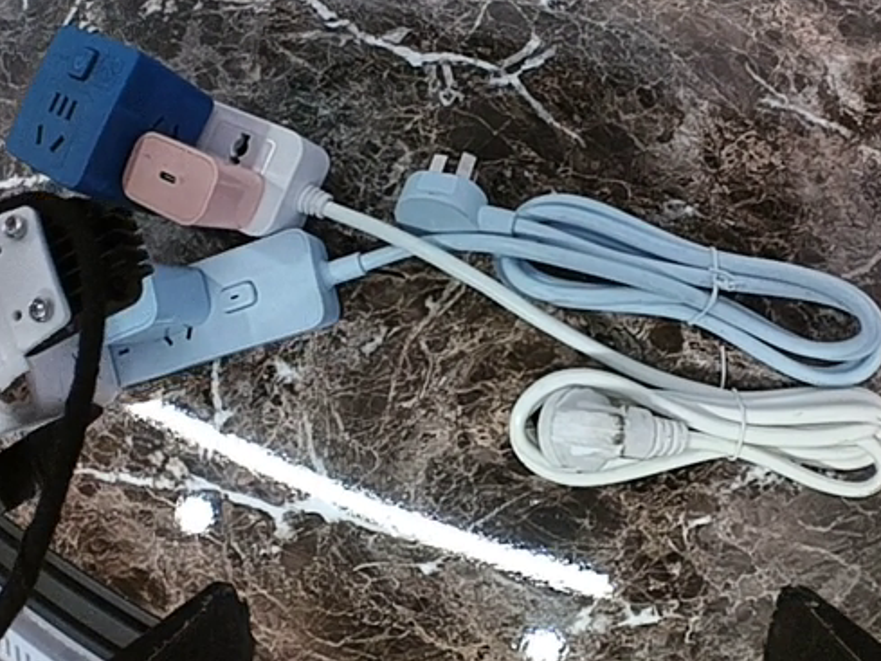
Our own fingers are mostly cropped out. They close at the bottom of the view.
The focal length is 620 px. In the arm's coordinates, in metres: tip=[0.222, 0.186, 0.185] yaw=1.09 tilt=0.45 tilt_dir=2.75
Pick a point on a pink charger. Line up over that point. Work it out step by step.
Pink charger: at (191, 188)
Where the gripper would land: (530, 450)
Error right in the picture ≈ -0.121 m
Error up in the picture ≈ 0.102 m
Picture right, in the arm's axes = (cos(yaw), sin(yaw)) = (cos(1.09), sin(1.09)) = (0.462, 0.887)
Picture up, in the arm's axes = (-sin(yaw), cos(yaw)) = (-0.887, 0.462)
Move = error right × picture right + error up × picture up = -0.121 × (0.462, 0.887) + 0.102 × (-0.887, 0.462) = (-0.146, -0.060) m
Goal = tip + move = (0.222, 0.186) + (-0.146, -0.060) = (0.076, 0.126) m
Length of the move = √((-0.146)² + (-0.060)²) = 0.158 m
Lined up before moving (within 0.02 m)? 0.158 ≥ 0.02, so no
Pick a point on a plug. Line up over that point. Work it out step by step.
Plug: at (99, 94)
Where the gripper would land: (530, 450)
Error right in the picture ≈ -0.158 m
Error up in the picture ≈ 0.139 m
Picture right, in the arm's axes = (cos(yaw), sin(yaw)) = (cos(1.09), sin(1.09)) = (0.462, 0.887)
Picture up, in the arm's axes = (-sin(yaw), cos(yaw)) = (-0.887, 0.462)
Move = error right × picture right + error up × picture up = -0.158 × (0.462, 0.887) + 0.139 × (-0.887, 0.462) = (-0.196, -0.076) m
Goal = tip + move = (0.222, 0.186) + (-0.196, -0.076) = (0.026, 0.110) m
Length of the move = √((-0.196)² + (-0.076)²) = 0.210 m
Lined up before moving (within 0.02 m)? 0.210 ≥ 0.02, so no
